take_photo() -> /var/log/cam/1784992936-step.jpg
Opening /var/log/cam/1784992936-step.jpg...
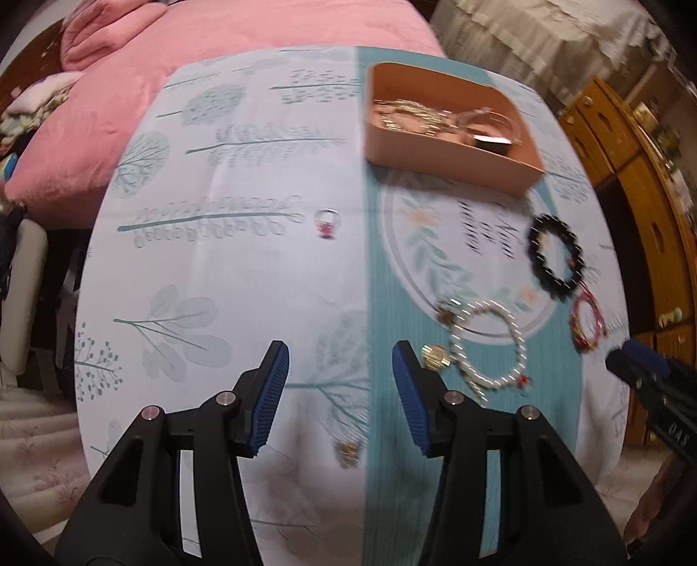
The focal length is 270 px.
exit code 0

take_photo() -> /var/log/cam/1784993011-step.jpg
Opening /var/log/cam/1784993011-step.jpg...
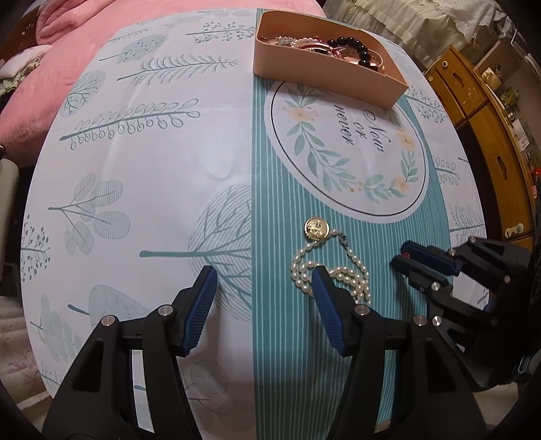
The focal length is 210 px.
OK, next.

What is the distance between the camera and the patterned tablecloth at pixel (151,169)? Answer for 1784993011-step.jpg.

The depth is 154 mm.

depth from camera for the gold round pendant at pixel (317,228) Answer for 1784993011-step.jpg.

Its depth is about 154 mm.

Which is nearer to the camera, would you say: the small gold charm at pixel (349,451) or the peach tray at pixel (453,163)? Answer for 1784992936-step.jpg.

The small gold charm, by the look of it.

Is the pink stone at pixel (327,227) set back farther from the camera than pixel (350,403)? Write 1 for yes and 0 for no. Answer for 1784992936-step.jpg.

1

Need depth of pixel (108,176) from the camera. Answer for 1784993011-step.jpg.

About 147 mm.

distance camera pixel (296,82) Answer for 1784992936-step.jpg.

I'd say 266 mm.

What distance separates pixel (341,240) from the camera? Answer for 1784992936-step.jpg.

Its depth is about 204 mm.

